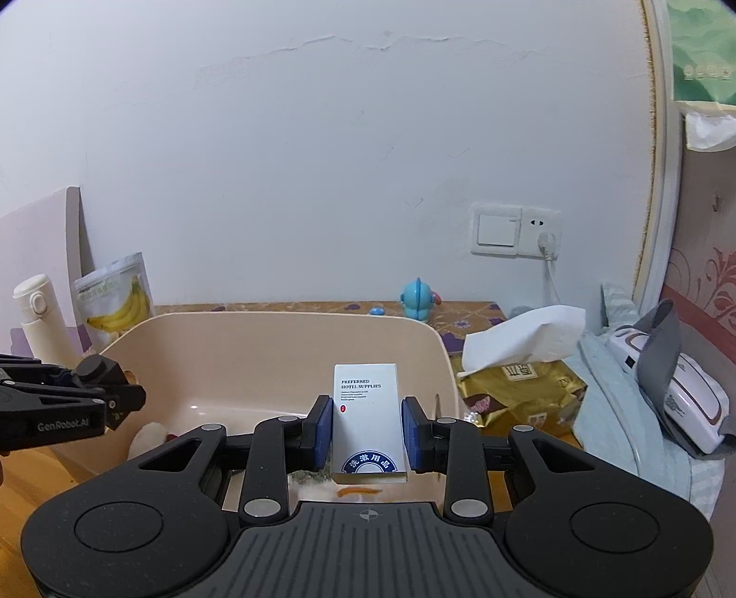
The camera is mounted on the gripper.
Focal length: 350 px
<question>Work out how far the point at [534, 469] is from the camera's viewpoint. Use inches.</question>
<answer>Depth: 2.5in.</answer>
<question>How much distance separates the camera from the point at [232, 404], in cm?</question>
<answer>I'd estimate 35.7cm.</answer>
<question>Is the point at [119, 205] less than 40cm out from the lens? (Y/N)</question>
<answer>N</answer>
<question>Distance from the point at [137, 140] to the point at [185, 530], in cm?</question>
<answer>Roughly 70.7cm in a straight line.</answer>
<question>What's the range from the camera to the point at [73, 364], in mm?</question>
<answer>Depth: 347mm.</answer>
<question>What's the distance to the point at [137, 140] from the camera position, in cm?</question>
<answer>51.0cm from the camera.</answer>
